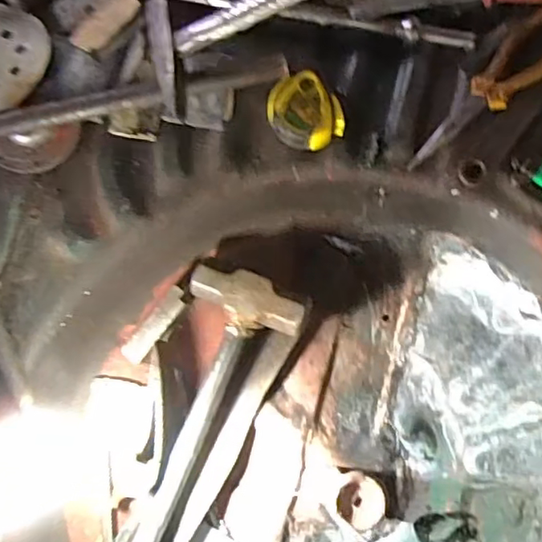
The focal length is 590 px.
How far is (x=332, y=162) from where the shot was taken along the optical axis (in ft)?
1.855

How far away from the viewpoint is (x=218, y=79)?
558 millimetres

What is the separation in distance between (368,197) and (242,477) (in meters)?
0.333

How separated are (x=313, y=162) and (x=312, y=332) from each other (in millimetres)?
207

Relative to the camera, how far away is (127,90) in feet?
1.834

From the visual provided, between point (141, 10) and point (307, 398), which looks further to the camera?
point (307, 398)

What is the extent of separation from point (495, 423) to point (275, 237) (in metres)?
0.321

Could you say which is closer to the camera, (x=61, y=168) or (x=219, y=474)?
(x=61, y=168)

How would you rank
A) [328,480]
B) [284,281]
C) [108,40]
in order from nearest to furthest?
[108,40], [328,480], [284,281]

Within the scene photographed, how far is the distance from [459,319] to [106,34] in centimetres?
47.1

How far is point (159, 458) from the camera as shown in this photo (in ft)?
2.030

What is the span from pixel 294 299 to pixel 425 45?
285 mm

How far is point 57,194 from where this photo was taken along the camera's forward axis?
569 millimetres

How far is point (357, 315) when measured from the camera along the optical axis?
2.227 feet

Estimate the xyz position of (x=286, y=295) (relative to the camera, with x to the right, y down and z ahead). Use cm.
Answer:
(1.7, 2.6, 62.2)

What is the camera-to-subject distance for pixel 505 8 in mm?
569

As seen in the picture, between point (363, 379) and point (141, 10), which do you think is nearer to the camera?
point (141, 10)

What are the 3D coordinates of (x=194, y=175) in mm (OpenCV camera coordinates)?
(-73, -92, 574)

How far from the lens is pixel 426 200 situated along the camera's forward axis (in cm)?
58.2

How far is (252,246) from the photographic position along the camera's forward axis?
2.246 ft

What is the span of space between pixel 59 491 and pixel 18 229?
273 mm

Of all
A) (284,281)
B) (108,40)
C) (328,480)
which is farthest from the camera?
(284,281)

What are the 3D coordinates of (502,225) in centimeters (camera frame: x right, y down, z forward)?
(22.5, -4.4, 56.3)
